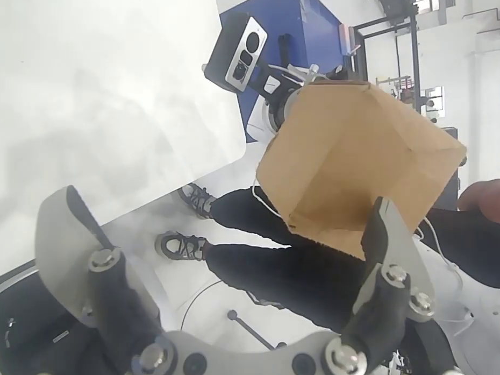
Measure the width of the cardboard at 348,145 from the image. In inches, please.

Around 4 in across.

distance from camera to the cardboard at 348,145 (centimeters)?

Approximately 12 cm.

